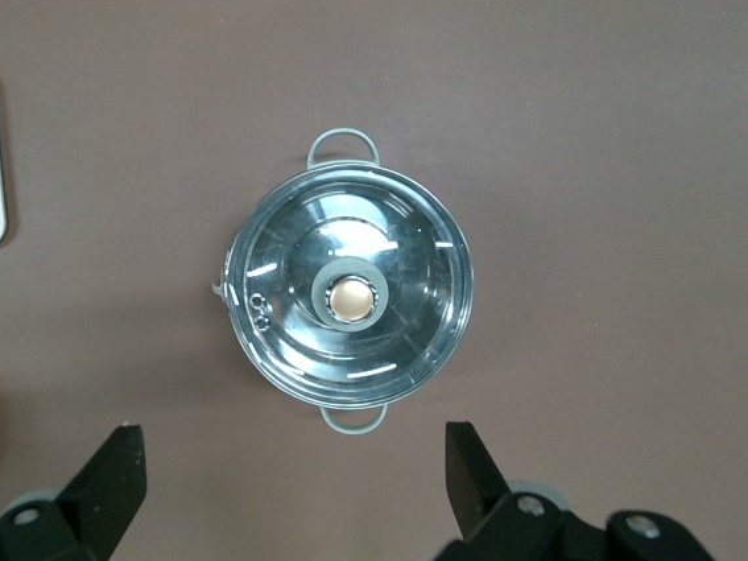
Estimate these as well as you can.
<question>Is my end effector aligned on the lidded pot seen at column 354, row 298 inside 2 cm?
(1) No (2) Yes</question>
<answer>1</answer>
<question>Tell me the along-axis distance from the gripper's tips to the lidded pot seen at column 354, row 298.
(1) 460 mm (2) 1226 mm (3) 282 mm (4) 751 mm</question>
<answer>3</answer>
